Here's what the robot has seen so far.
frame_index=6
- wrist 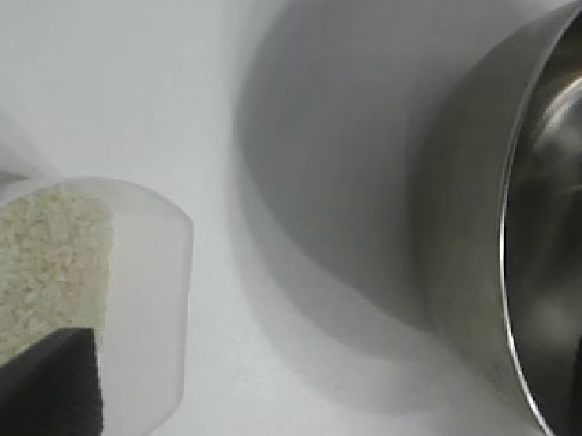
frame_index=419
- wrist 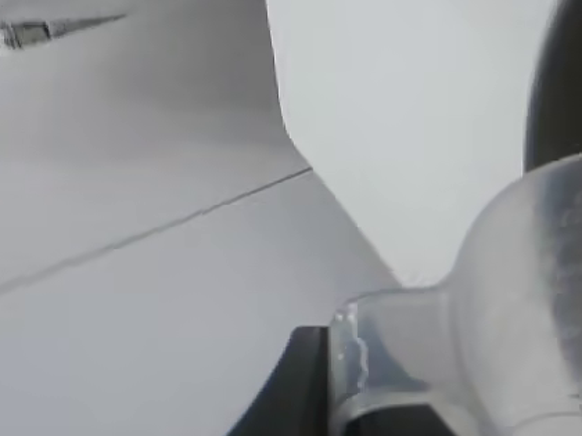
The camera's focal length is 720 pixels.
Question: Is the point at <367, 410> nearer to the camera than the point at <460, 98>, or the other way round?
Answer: the point at <367, 410>

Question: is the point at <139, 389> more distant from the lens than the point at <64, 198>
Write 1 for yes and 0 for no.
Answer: 0

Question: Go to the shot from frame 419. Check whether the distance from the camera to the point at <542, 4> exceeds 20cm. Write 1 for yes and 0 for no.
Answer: 1

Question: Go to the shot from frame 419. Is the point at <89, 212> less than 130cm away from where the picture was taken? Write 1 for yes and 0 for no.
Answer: 1

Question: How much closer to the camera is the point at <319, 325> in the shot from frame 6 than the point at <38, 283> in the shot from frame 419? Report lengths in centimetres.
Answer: 41.5cm

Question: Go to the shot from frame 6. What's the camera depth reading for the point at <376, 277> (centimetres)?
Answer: 34.7cm

